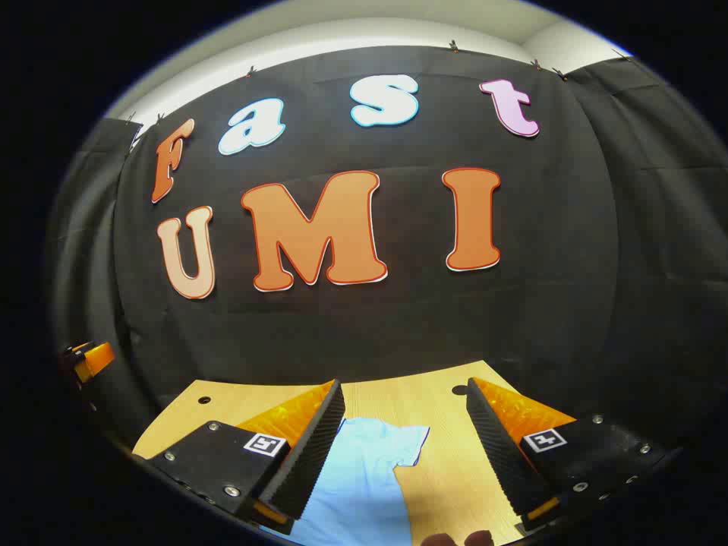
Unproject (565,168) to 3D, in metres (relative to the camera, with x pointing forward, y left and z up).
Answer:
(0.504, -0.619, 0.392)

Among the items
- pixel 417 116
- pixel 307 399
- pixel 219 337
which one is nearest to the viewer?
pixel 307 399

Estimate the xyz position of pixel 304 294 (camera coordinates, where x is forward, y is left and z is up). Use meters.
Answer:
(0.627, 0.157, -0.062)

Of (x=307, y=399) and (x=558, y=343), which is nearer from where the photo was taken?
(x=307, y=399)

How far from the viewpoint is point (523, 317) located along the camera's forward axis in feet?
2.189

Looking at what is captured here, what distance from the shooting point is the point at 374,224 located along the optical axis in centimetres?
58.9

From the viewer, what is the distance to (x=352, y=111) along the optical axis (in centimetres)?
52.6

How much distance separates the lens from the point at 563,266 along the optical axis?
0.559 metres

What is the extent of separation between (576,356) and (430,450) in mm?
581

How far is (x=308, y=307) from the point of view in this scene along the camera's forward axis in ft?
2.086

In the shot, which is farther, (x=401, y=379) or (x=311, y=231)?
(x=401, y=379)

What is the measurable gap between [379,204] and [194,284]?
0.602 metres

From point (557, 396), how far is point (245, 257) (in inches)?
44.68

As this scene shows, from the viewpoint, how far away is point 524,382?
654mm

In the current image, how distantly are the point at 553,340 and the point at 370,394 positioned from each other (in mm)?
620

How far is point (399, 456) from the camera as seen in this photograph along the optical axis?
1.172 ft

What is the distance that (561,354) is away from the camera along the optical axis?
555mm
